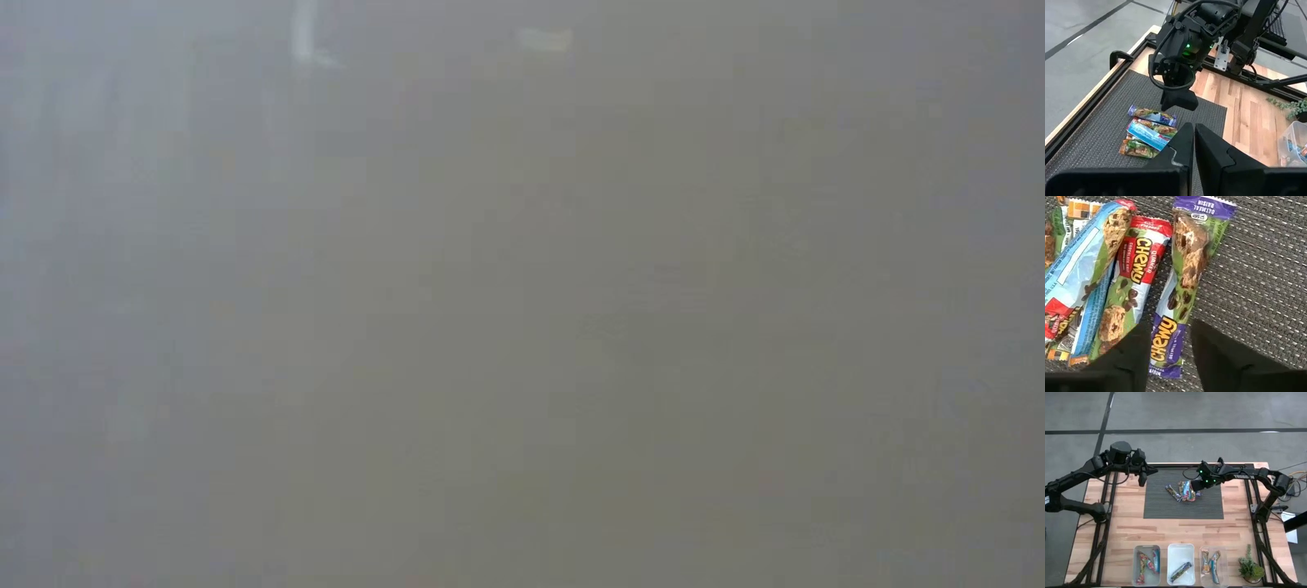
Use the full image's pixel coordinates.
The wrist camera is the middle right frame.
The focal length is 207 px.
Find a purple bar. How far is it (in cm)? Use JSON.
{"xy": [1183, 277], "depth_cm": 13.0}
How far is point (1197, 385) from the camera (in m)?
0.158
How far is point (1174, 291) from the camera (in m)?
0.132
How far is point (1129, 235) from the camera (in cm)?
14.7
